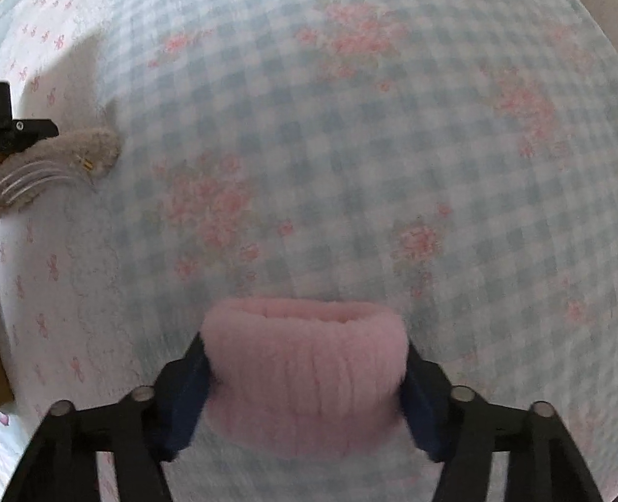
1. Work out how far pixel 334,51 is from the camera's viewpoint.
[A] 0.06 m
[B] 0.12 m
B
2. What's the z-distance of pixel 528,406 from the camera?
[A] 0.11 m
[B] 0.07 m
A
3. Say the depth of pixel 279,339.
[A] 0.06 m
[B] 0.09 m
B
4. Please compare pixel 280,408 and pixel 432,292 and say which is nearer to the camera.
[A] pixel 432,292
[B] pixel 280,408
B
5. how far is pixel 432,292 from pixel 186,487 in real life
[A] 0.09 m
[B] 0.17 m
B
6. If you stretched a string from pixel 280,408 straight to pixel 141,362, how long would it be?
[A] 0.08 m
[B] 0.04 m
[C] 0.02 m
A
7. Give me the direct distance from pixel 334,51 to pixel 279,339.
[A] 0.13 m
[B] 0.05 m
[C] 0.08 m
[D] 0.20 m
A
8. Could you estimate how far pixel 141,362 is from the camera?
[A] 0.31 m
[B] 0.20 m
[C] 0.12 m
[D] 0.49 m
C
